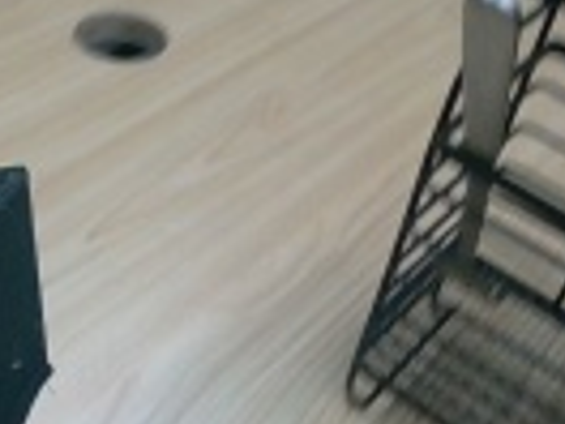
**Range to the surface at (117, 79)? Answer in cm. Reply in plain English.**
Depth: 48 cm.

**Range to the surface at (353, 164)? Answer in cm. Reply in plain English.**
Depth: 45 cm.

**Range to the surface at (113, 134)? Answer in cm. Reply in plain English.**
Depth: 44 cm.

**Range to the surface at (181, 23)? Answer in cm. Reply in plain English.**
Depth: 53 cm.

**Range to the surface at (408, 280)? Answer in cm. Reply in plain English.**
Depth: 36 cm.

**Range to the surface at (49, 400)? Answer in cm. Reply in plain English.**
Depth: 33 cm.

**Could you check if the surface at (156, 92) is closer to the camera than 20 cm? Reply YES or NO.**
NO.

